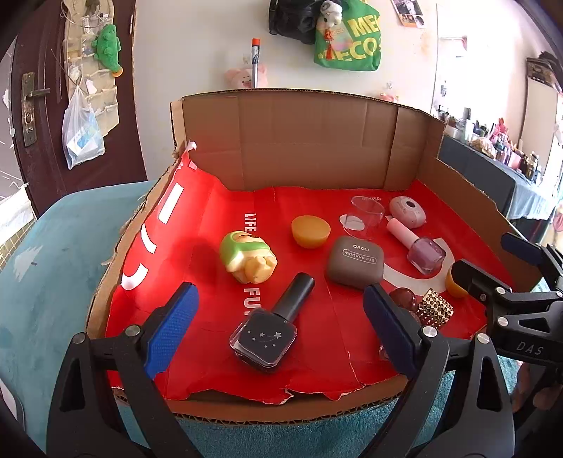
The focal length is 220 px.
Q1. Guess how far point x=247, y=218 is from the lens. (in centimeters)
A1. 24.4

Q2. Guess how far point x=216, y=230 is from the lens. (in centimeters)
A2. 21.3

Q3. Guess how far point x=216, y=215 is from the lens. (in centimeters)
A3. 23.1

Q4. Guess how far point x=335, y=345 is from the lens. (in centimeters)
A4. 13.0

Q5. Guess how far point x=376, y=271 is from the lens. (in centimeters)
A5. 15.9

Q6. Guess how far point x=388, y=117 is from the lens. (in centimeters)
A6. 24.5

